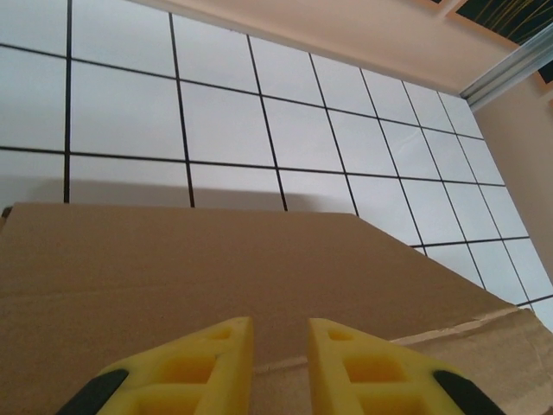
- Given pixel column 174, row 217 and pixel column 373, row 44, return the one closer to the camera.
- Pixel column 174, row 217.
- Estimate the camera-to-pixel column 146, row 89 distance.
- 13.3in.
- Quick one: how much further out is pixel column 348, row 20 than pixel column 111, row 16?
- 5.8in.
